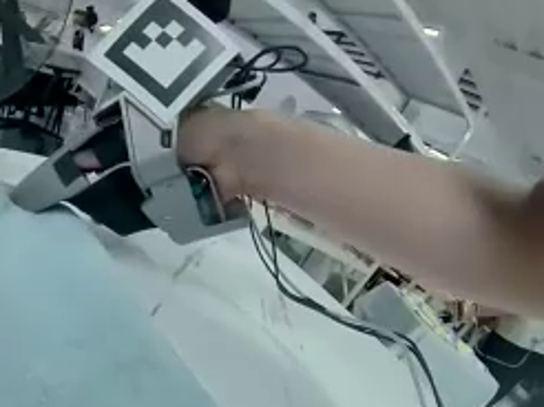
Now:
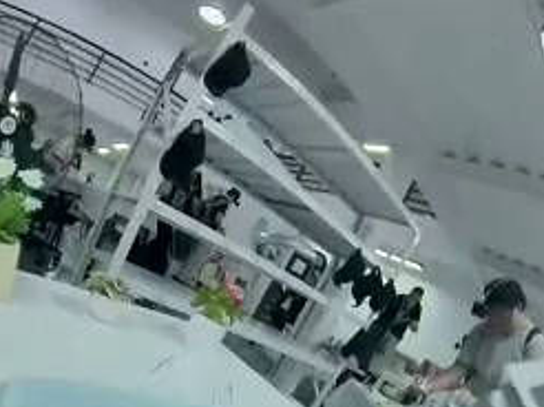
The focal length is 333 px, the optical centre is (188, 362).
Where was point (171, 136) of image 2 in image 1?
out of view
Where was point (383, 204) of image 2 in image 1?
[436, 86]
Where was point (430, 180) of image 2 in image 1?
[484, 71]
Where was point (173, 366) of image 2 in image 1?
[203, 262]
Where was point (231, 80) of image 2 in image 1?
out of view
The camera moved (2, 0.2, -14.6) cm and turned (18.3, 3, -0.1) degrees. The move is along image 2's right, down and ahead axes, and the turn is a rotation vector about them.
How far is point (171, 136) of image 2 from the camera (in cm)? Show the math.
Same point in image 1: out of view, so can't triangulate
Depth by eye ≈ 119.2 cm
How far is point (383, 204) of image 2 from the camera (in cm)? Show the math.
Same point in image 1: (436, 86)
Lens distortion: too large to triangulate
Depth by eye ≈ 205.5 cm
